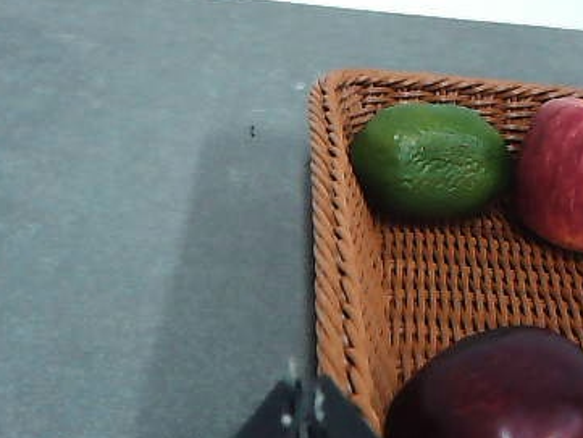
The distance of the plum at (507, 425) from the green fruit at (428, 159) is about 6.8 inches.
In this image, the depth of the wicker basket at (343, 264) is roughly 9.6 inches.
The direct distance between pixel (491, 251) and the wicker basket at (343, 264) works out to 5.4 inches.
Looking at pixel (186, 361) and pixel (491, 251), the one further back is pixel (491, 251).
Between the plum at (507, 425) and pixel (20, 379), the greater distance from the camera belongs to pixel (20, 379).
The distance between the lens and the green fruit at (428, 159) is 13.4 inches.
